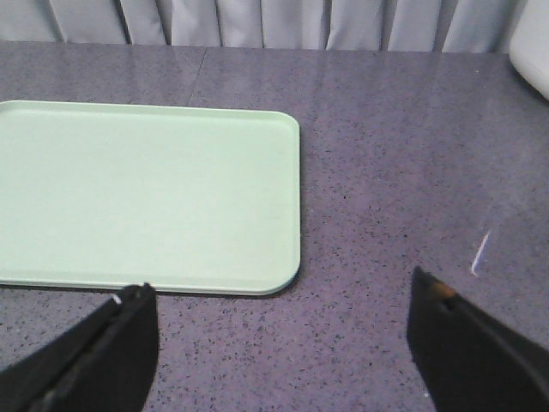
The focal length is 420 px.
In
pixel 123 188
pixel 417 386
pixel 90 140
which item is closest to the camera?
pixel 417 386

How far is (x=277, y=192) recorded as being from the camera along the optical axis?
416mm

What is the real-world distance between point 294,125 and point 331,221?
0.149 m

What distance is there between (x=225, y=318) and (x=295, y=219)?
114 millimetres

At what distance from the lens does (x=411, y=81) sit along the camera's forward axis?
599 mm

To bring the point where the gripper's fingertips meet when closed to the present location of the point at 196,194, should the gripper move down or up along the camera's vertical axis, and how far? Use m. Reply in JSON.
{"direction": "up", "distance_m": 0.033}

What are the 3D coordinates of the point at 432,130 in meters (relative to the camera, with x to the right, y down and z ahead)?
(0.192, -0.079, 0.507)

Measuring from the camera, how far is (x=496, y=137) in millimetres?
496

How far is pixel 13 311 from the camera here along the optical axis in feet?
1.034

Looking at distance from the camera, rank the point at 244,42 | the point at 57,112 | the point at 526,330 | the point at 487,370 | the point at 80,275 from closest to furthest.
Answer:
the point at 487,370, the point at 526,330, the point at 80,275, the point at 57,112, the point at 244,42

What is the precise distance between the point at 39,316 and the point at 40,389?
284 mm

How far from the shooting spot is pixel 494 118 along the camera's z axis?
52.7 cm

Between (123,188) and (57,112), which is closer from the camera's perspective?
(123,188)

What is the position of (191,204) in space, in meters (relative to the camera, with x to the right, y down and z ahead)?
(-0.076, 0.008, 0.401)

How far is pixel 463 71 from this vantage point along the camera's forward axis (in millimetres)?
625

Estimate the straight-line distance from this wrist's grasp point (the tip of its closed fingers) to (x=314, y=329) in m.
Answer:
0.203

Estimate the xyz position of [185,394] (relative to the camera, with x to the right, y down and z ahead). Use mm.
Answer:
(-55, 127, 272)

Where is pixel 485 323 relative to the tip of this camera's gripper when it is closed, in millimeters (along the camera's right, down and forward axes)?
(40, -6, -30)

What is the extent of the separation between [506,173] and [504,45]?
0.338 m

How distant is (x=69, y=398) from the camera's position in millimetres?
72

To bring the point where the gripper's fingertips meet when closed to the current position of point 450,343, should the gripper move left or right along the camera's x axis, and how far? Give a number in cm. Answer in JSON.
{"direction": "right", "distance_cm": 3.5}

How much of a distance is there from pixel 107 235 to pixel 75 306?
7.1 cm

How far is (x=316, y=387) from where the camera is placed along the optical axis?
0.276 m

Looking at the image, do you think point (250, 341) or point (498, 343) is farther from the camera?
point (250, 341)

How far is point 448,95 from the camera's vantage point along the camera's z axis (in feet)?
1.873

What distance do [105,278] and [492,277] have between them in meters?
0.310

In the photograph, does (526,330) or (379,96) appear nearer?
(526,330)
